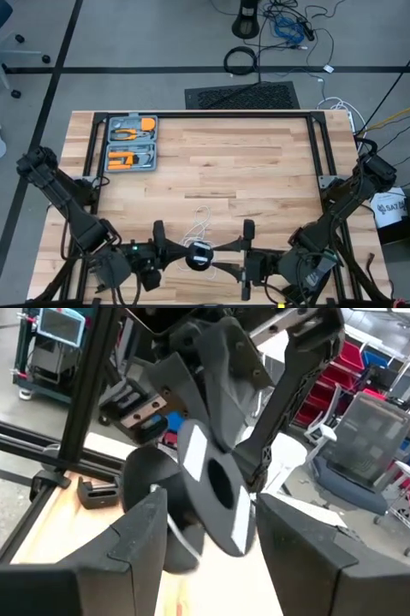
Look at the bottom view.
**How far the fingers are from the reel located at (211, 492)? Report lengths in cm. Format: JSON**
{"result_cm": 2.7}

